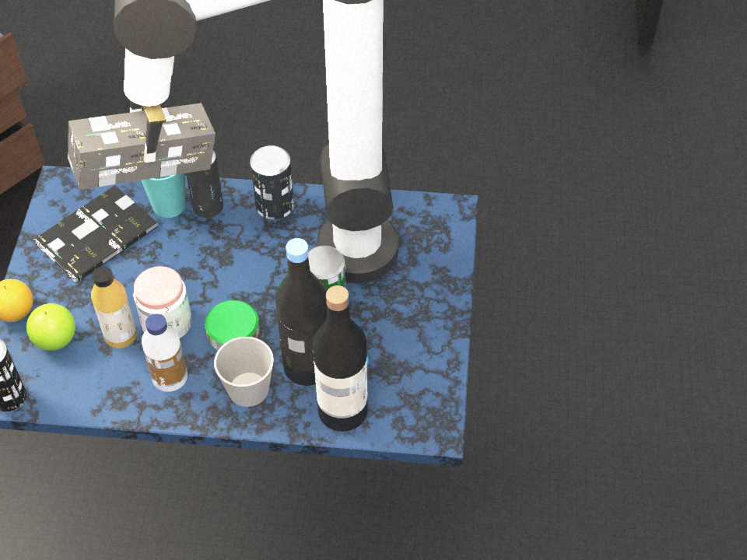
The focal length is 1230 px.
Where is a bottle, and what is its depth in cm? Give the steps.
Position in the image: (340, 365)
Edges: (313, 359), (367, 357)
Apparent size = sqrt((367 - 313)**2 + (359 - 357)**2) = 54 px
Physical size ~ 7.5 cm
Distance from the camera = focal length * physical size / apparent size = 1230 * 7.5 / 54 = 170.8 cm
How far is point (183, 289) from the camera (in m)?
1.906
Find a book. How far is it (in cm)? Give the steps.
Position in the image: (96, 233)
Edges: (54, 261), (136, 204)
Apparent size = sqrt((136 - 54)**2 + (261 - 204)**2) = 100 px
Physical size ~ 17.1 cm
Distance from the camera = focal length * physical size / apparent size = 1230 * 17.1 / 100 = 210.3 cm
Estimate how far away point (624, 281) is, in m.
2.828
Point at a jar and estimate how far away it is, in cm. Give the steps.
Position in the image: (163, 298)
Edges: (136, 309), (187, 298)
Apparent size = sqrt((187 - 136)**2 + (309 - 298)**2) = 52 px
Physical size ~ 7.9 cm
Distance from the camera = focal length * physical size / apparent size = 1230 * 7.9 / 52 = 186.9 cm
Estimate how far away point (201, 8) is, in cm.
156.0
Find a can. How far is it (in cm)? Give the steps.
Position in the image: (272, 182)
Edges: (268, 146), (277, 219)
Apparent size = sqrt((277 - 268)**2 + (219 - 146)**2) = 74 px
Physical size ~ 13.0 cm
Distance from the camera = focal length * physical size / apparent size = 1230 * 13.0 / 74 = 216.1 cm
